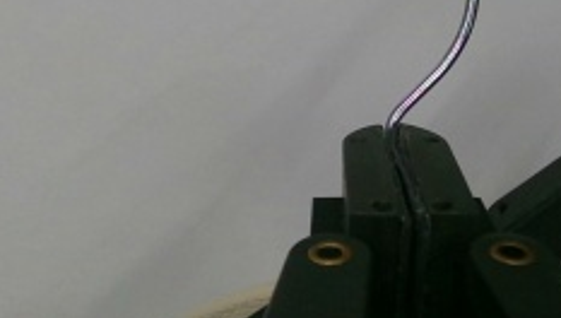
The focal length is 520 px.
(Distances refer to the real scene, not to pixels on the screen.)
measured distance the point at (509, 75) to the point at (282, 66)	10.1 cm
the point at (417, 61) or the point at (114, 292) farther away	the point at (417, 61)
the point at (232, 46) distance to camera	24.6 cm
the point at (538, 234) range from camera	11.0 cm
